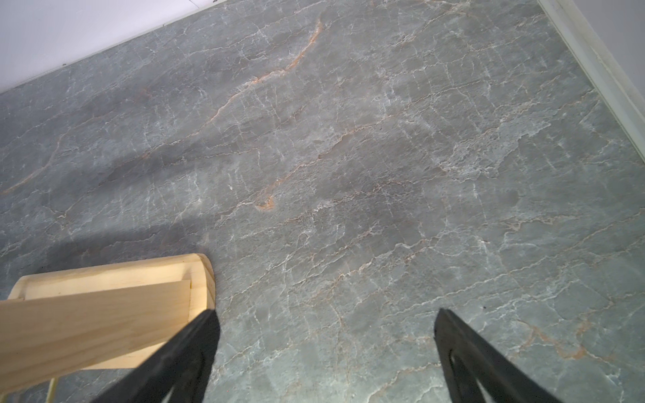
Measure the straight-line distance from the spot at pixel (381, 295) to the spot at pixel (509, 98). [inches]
8.0 in
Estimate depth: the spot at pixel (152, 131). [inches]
It's about 11.4 in away.
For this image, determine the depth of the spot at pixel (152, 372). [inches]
Its depth is about 2.6 in.
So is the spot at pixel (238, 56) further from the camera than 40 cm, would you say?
no
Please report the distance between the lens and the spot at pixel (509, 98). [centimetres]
Its depth is about 20.7 cm.
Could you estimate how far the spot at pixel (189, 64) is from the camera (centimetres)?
The camera is 30.9 cm from the spot at pixel (189, 64).
